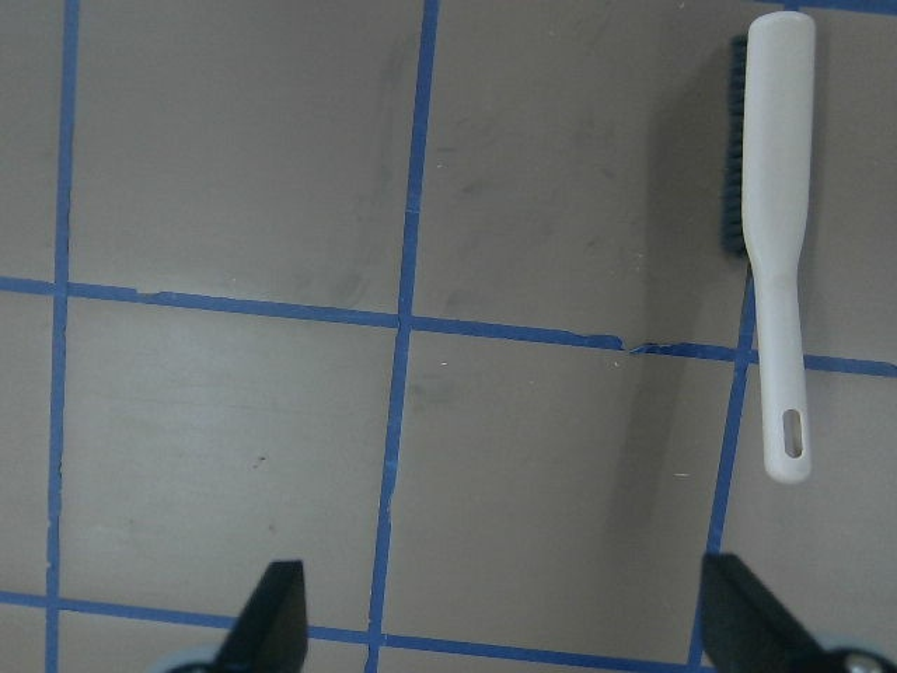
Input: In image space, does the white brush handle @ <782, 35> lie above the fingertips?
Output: Yes.
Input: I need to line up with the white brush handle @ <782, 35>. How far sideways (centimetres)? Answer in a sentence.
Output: Measured sideways from the fingers, the position of the white brush handle @ <782, 35> is 18.2 centimetres right.
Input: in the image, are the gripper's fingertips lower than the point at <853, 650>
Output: No.
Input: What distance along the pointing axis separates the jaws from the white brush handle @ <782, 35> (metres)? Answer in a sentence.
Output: In the pointing direction, the distance still to close between the jaws and the white brush handle @ <782, 35> is 0.238 metres.
